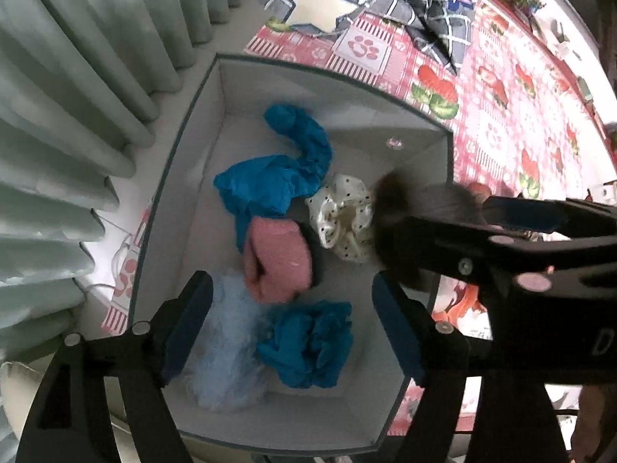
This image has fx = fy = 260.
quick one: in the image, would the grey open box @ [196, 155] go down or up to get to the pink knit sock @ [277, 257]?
down
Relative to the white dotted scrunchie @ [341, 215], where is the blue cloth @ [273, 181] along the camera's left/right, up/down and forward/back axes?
57 mm to the left, 28 mm up and 1 mm back
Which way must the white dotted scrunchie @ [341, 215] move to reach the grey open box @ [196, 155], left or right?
left
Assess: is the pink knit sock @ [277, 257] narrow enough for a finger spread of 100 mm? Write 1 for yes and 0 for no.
1
